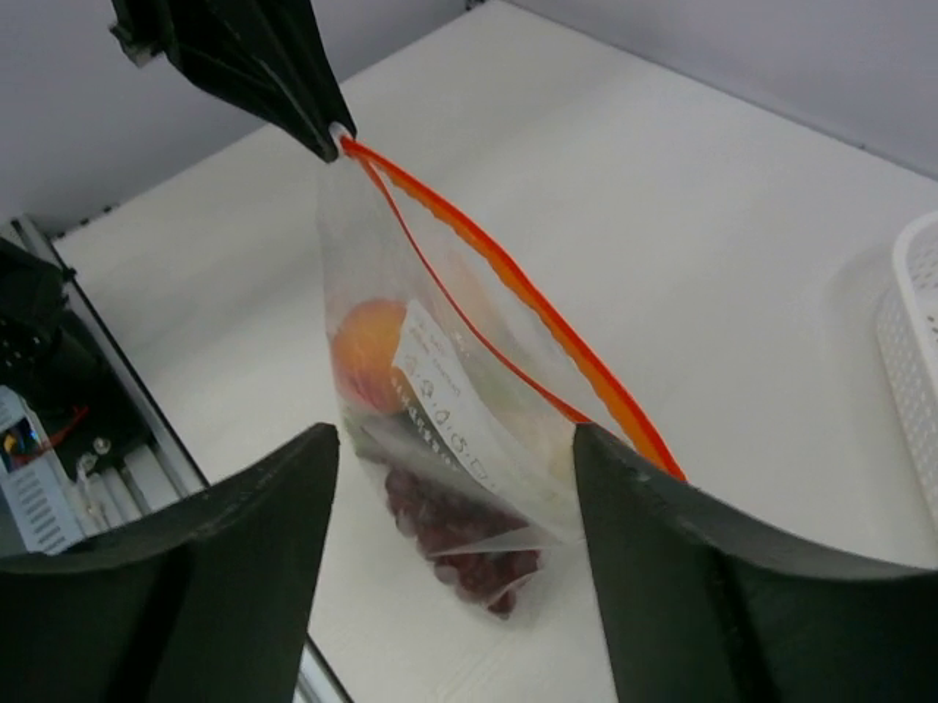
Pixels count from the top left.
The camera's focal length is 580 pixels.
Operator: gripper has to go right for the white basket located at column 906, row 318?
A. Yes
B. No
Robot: A
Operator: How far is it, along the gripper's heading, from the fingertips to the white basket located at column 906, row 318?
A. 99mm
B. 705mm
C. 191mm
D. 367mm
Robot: C
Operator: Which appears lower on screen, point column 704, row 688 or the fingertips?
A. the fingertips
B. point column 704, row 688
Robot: B
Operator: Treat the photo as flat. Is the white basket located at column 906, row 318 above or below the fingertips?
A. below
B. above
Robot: B
